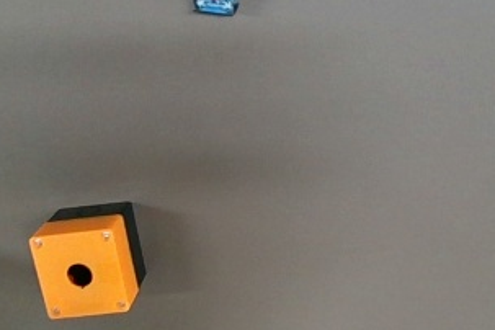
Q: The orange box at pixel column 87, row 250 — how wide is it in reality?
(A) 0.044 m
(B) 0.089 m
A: (B)
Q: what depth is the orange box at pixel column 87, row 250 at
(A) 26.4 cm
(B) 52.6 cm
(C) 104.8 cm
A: (B)
